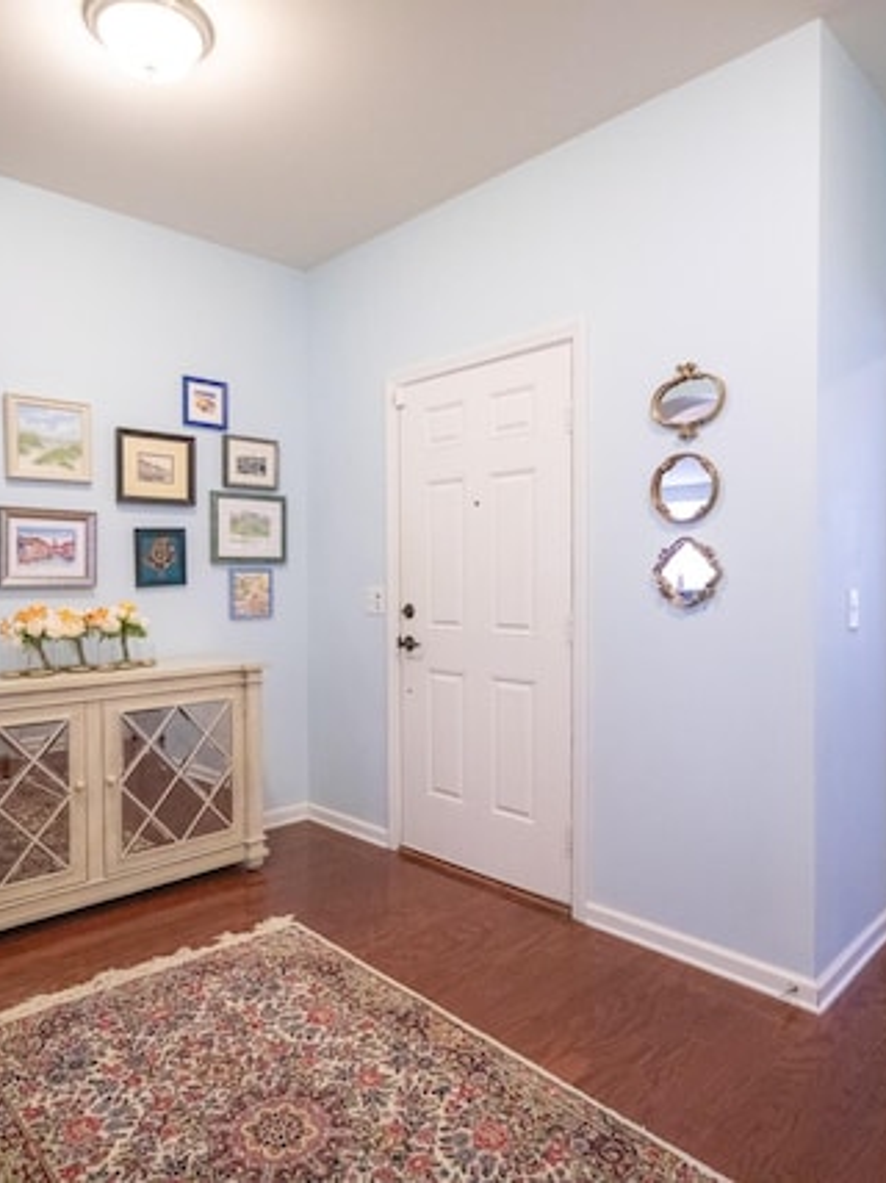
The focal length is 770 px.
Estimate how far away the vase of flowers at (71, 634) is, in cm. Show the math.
Edge pixels: (68, 607), (70, 668)
True span ≈ 23.7 cm
Apparent span = √((70 - 68)² + (668 - 607)²) = 61 px
Depth = focal length · true span / apparent span = 770 · 23.7 / 61 = 299.2 cm
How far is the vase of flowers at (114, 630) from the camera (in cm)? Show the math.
Edge pixels: (123, 600), (123, 666)
True span ≈ 26.2 cm
Apparent span = 666 - 600 = 66 px
Depth = focal length · true span / apparent span = 770 · 26.2 / 66 = 305.7 cm
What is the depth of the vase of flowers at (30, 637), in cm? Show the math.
Edge pixels: (32, 602), (32, 672)
True span ≈ 26.0 cm
Apparent span = 672 - 602 = 70 px
Depth = focal length · true span / apparent span = 770 · 26.0 / 70 = 286.0 cm
